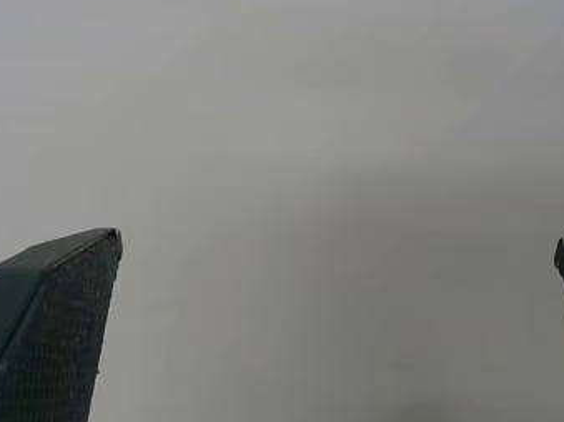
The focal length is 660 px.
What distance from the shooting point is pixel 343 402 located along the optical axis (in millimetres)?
124

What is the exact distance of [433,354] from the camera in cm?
12.6

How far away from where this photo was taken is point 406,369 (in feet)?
0.411

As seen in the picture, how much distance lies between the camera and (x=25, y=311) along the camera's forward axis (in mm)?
69

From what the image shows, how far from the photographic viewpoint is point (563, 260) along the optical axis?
0.101 m
